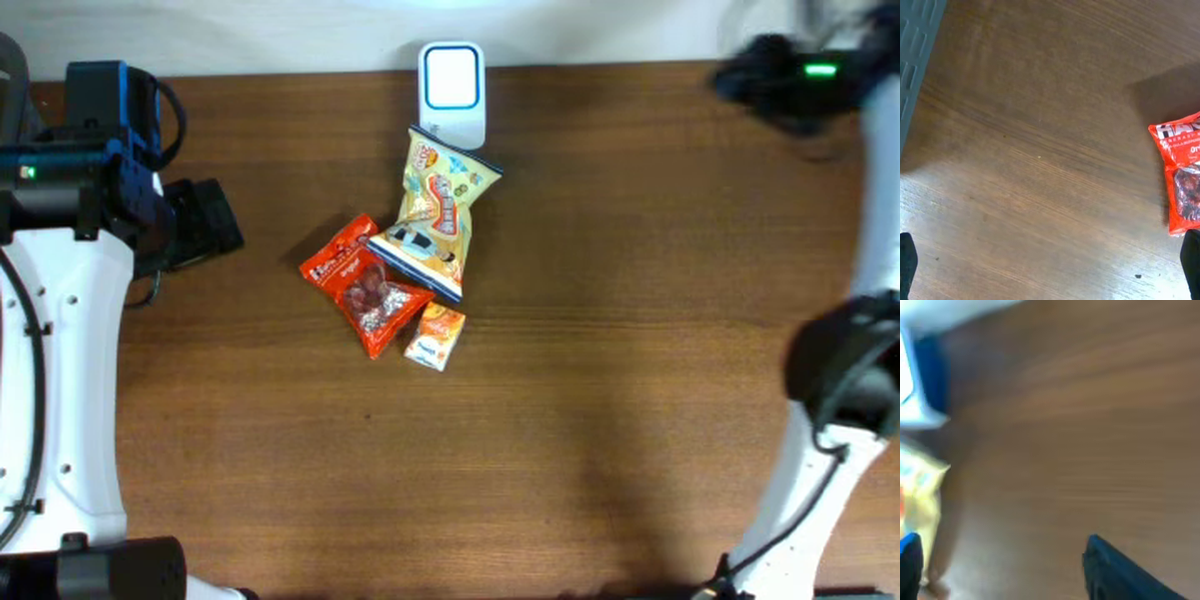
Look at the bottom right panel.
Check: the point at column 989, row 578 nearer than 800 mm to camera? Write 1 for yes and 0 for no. 1
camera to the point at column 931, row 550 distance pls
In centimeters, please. 39.2 cm
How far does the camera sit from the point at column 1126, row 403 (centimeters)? 29.3 cm
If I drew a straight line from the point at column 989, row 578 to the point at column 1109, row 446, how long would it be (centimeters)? 23.0 cm
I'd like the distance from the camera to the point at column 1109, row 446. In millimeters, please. 298 mm
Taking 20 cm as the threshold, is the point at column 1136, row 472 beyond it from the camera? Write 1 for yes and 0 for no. 1
